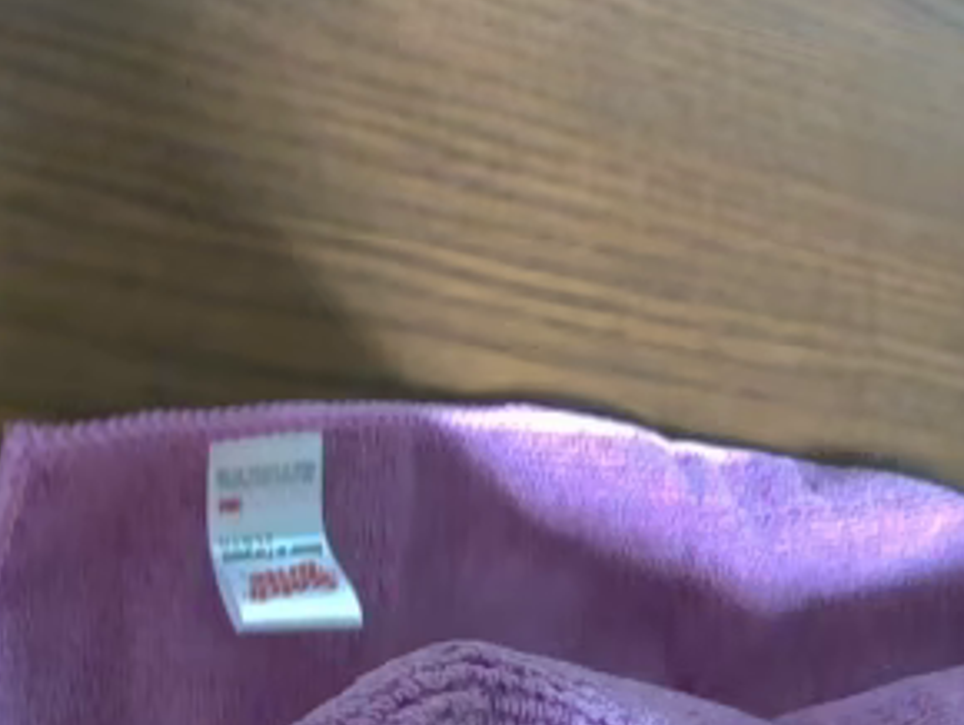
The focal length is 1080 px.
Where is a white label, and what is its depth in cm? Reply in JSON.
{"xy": [277, 567], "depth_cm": 18.5}
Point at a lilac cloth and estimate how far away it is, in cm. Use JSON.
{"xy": [706, 567], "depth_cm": 23.3}
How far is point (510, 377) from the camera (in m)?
0.222
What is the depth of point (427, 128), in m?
0.221
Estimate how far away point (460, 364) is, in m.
0.216
